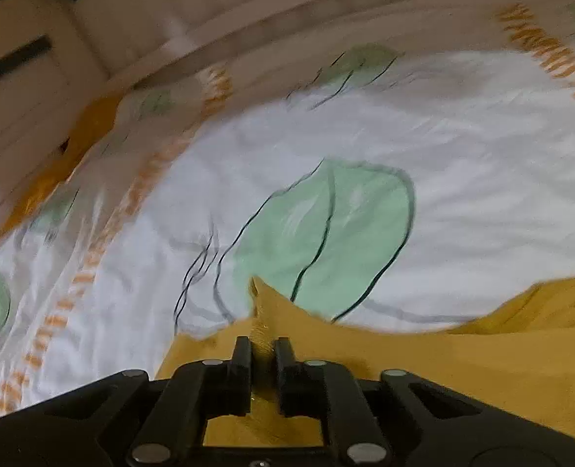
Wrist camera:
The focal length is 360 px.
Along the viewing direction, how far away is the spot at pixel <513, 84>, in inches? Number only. 18.5
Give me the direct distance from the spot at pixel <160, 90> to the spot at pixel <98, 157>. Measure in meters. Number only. 0.394
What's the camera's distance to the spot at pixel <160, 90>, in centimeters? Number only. 111.6
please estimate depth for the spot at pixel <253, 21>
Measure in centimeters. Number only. 97.1
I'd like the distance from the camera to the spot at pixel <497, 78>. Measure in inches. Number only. 19.7
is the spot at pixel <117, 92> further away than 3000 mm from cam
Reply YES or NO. NO
